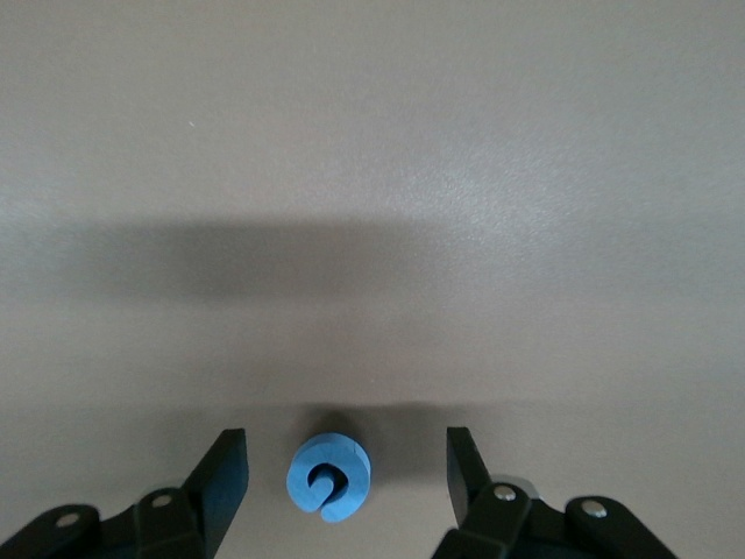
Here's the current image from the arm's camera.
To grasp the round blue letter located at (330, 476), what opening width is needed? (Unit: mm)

The physical width of the round blue letter located at (330, 476) comes out to 32 millimetres.

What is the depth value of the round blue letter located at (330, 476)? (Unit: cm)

In this image, the depth of the round blue letter located at (330, 476) is roughly 17.3 centimetres.

